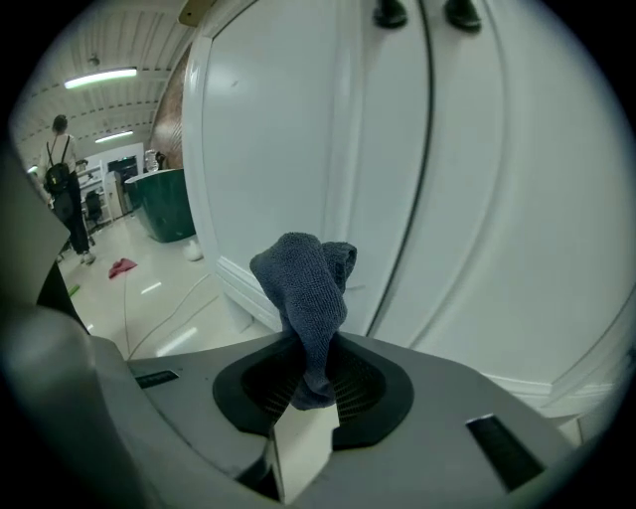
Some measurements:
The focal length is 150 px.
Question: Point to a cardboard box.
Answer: The camera can't see the cardboard box from here.

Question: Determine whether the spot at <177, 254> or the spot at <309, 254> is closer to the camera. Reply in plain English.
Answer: Comparing the spot at <177, 254> with the spot at <309, 254>, the nearer to the camera is the spot at <309, 254>.

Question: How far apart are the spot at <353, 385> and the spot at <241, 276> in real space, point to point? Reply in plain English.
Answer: Straight-line distance, the spot at <353, 385> to the spot at <241, 276>: 0.193 m.

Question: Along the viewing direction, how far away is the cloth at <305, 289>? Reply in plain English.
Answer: The cloth at <305, 289> is at a depth of 0.078 m.

